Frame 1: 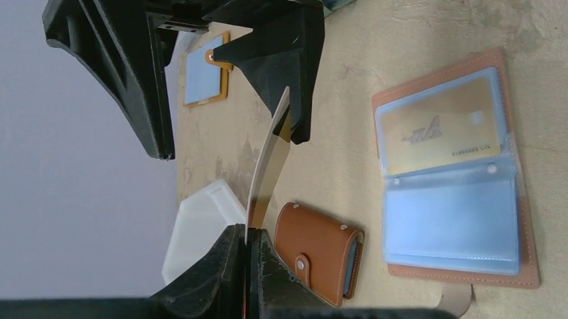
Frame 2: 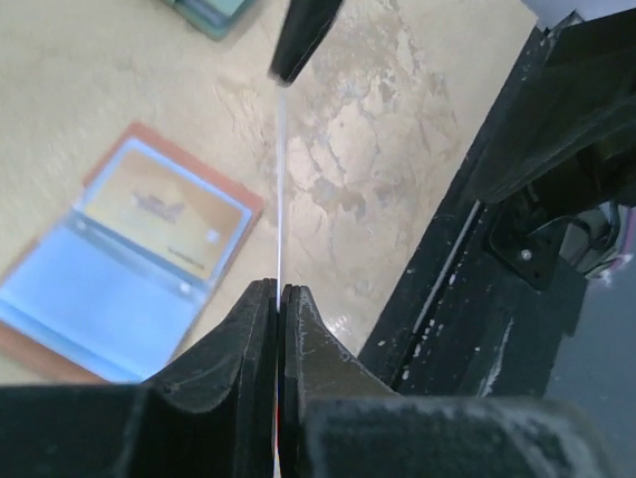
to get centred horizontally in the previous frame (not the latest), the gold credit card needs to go left.
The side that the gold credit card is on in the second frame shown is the left.
